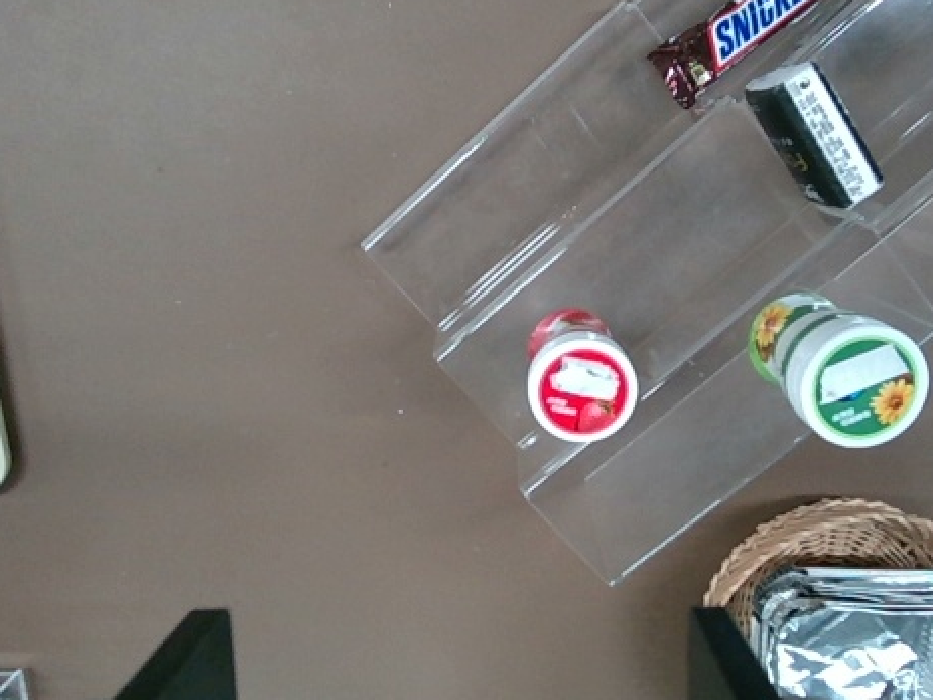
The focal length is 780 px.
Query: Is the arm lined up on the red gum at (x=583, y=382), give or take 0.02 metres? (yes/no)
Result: no
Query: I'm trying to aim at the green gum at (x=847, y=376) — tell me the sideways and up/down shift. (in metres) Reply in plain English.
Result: For a straight-on approach to the green gum at (x=847, y=376), shift the end effector 0.148 metres right and 0.019 metres up.
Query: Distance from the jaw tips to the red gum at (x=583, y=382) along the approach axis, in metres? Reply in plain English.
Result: Along the tool axis, the red gum at (x=583, y=382) sits beyond the tool tip by 0.238 metres.
